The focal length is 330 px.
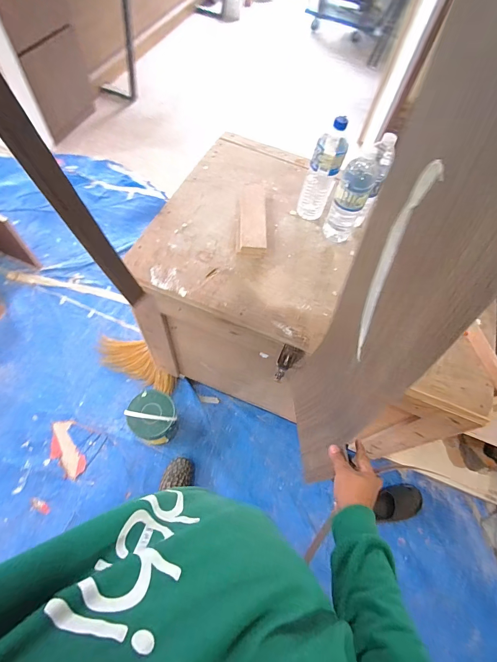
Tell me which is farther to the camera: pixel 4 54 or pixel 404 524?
pixel 4 54

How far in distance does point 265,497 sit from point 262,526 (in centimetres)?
103.8

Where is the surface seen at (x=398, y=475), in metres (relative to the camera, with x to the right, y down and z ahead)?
(0.600, 0.578, 1.328)

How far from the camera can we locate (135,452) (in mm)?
1307

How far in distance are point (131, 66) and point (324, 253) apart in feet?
7.437

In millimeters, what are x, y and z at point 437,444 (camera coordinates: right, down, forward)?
(781, 470, 1370)

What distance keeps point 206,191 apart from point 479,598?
166.7cm

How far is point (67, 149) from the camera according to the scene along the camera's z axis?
2082 millimetres

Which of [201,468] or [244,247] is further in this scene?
[201,468]

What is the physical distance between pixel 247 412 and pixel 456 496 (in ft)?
2.979

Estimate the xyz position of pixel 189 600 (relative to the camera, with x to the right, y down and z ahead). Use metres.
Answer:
(-0.040, 0.181, 0.223)

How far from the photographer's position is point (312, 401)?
0.748 metres

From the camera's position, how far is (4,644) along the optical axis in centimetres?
15.2

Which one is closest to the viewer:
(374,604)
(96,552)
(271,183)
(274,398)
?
(96,552)

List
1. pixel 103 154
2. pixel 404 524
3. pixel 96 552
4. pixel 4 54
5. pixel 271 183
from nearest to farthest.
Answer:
pixel 96 552 < pixel 271 183 < pixel 404 524 < pixel 4 54 < pixel 103 154

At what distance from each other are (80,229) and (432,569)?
5.113ft

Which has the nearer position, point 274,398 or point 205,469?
point 274,398

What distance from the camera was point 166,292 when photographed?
800mm

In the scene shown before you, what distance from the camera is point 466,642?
1131 millimetres

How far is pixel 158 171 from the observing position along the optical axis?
6.616 ft

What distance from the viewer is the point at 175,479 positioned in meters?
1.248

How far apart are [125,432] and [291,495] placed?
27.80 inches

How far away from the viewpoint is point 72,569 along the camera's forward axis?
212mm
